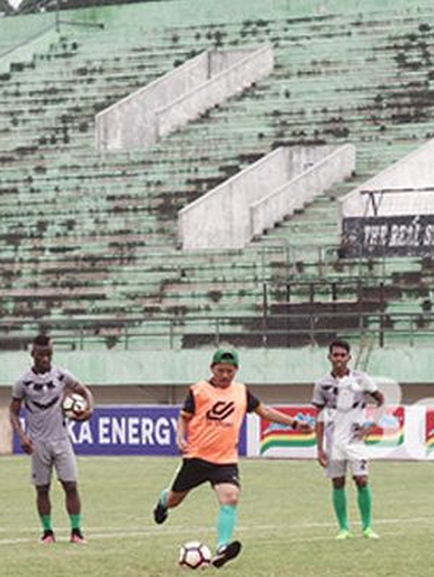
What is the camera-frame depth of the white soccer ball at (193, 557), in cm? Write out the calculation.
Opposite edges: (178, 555), (212, 555)
Actual size across the view ≈ 27.8 cm
Apparent size = 212 - 178 = 34 px
Focal length ≈ 2290 px
Distance = focal length * actual size / apparent size = 2290 * 27.8 / 34 = 1872.4 cm
